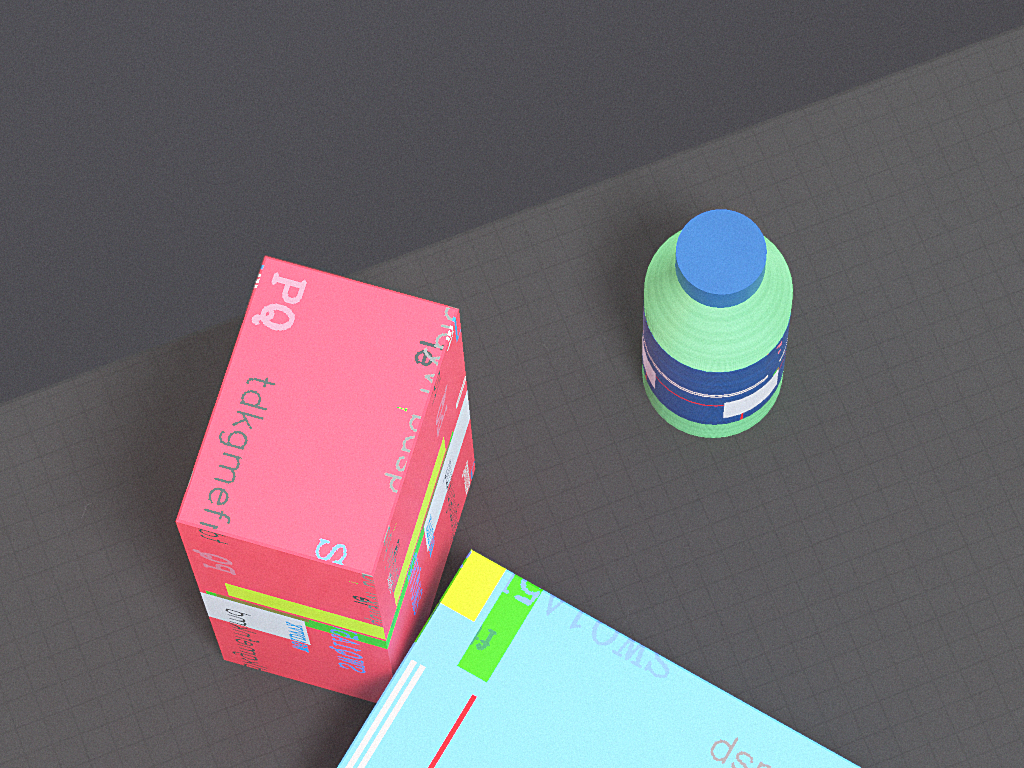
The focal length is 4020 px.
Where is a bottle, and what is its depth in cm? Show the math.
Position in the image: (715, 325)
Edges: (643, 316), (788, 330)
Apparent span = sqrt((788 - 643)^2 + (330 - 316)^2) = 146 px
Real span ≈ 4.9 cm
Distance from the camera = focal length * real span / apparent span = 4020 * 4.9 / 146 = 134.9 cm
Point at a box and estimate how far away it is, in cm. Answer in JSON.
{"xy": [330, 479], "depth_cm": 125.1}
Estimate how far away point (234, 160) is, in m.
2.20
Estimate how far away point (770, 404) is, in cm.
142.6
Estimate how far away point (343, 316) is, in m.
1.27
